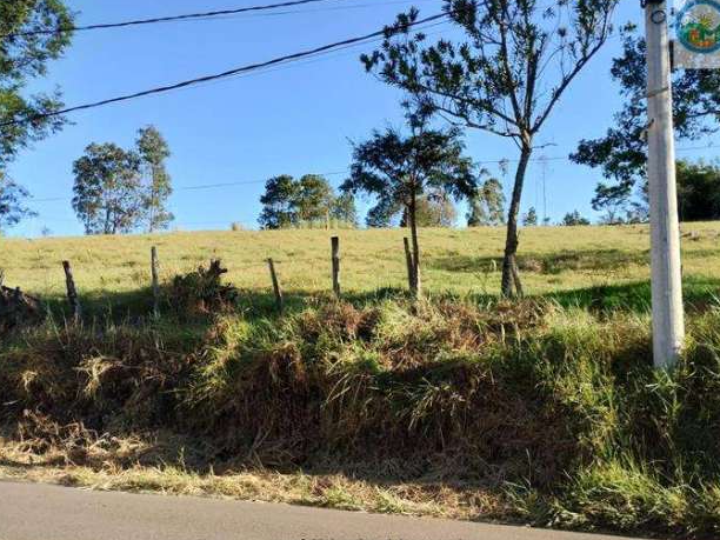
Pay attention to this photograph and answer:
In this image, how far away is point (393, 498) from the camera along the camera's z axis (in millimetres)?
5280

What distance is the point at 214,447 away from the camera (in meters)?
6.85

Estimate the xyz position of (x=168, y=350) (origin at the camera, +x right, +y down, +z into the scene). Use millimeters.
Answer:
(-2280, 954, 7988)

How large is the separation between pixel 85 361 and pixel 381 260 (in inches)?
595

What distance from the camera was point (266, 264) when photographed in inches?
854

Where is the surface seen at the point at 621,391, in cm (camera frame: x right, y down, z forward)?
(222, 103, 566)

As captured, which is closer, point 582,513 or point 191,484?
point 582,513

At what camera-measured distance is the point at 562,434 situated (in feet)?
18.1

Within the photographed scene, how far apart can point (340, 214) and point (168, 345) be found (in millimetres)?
70088

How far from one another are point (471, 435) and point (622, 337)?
172 centimetres

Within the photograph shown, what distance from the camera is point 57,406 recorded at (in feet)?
25.9

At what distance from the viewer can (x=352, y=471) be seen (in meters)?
6.06

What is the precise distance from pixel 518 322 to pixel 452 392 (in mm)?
1404

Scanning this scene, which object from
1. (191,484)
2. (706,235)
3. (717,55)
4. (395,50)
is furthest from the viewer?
(706,235)

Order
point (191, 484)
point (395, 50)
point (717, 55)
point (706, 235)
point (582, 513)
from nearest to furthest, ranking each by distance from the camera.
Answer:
point (582, 513) → point (191, 484) → point (717, 55) → point (395, 50) → point (706, 235)

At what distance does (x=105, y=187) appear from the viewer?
64167 millimetres

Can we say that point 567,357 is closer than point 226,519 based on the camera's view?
No

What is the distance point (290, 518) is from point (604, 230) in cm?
3500

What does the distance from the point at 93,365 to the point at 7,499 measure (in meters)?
2.43

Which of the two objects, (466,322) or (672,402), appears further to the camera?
(466,322)

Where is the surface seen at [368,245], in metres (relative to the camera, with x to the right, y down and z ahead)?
(0.38, -1.05, 28.34)

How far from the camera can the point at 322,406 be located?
6.62 m

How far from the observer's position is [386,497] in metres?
5.25
